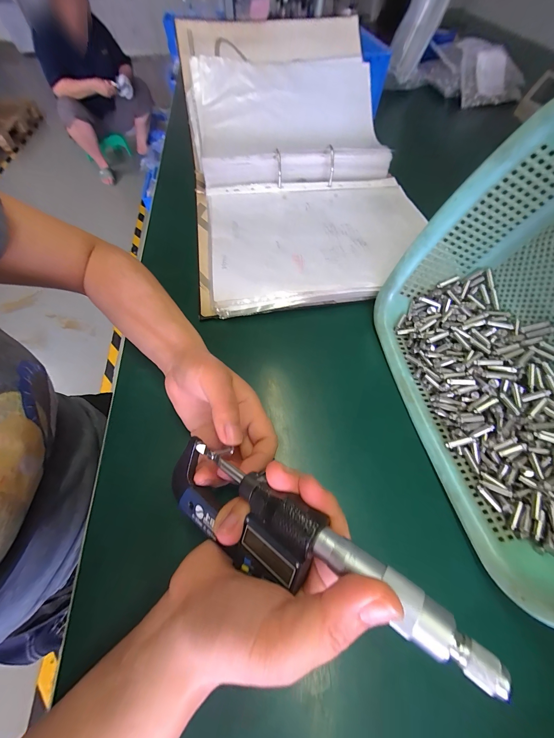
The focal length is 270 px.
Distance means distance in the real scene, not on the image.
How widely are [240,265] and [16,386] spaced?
9.60 inches

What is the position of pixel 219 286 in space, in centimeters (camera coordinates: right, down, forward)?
(-6.6, -9.6, 31.6)

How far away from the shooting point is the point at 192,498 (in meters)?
0.185

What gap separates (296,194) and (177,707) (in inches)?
20.05

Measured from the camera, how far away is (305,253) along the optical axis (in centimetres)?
35.4

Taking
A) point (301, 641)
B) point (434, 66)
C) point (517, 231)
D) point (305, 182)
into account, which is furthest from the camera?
point (434, 66)

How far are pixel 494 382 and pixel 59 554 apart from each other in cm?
43.3

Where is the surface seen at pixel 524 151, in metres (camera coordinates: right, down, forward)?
(0.179, -0.157, 0.197)

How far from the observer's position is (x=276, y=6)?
0.686 meters

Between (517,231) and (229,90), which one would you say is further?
(229,90)

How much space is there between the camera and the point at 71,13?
1.051m

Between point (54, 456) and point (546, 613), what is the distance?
1.260 ft

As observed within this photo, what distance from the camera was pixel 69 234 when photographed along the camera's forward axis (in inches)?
10.56

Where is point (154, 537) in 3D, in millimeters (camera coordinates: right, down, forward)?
(-106, 147, 237)

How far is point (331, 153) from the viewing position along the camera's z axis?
40.4 centimetres

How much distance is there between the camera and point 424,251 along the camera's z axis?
10.49 inches

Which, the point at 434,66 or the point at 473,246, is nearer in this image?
the point at 473,246

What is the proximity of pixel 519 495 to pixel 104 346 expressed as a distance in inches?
51.07

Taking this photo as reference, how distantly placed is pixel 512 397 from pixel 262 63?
601 millimetres

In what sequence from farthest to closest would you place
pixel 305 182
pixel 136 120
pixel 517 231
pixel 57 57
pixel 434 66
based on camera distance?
pixel 136 120 > pixel 57 57 > pixel 434 66 > pixel 305 182 > pixel 517 231

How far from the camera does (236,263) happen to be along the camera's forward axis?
1.106 ft

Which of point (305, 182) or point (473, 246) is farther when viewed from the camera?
point (305, 182)

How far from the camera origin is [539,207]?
0.231 m
